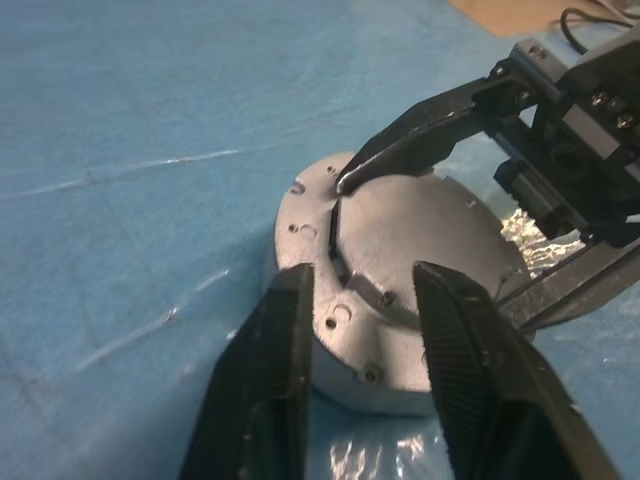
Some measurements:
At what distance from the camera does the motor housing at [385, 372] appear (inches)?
The camera is 4.1 inches from the motor housing at [385, 372].
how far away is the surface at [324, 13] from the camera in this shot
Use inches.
Around 12.2 inches.
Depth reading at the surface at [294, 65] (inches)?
About 9.8 inches from the camera.
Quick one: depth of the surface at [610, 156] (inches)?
4.7 inches from the camera.
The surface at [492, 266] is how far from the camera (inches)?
5.0 inches or so.
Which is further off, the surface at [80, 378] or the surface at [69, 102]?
The surface at [69, 102] is deeper.
